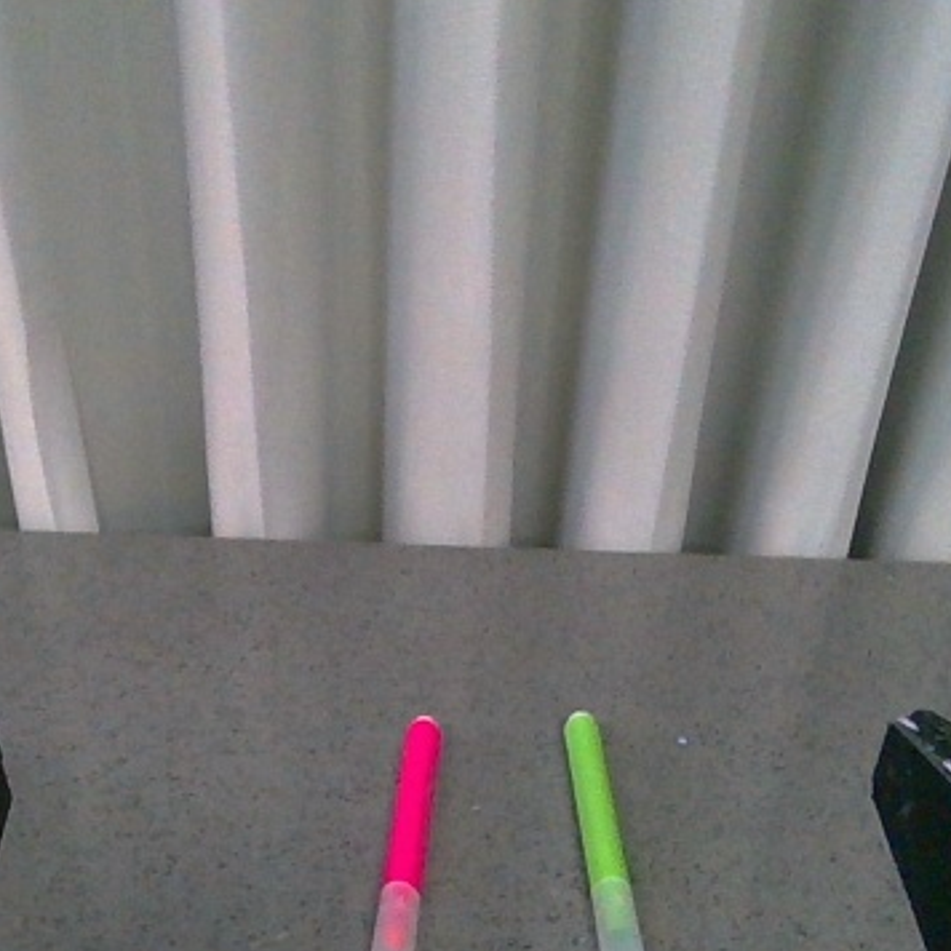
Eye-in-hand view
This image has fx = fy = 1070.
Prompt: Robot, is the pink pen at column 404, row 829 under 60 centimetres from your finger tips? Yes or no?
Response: Yes.

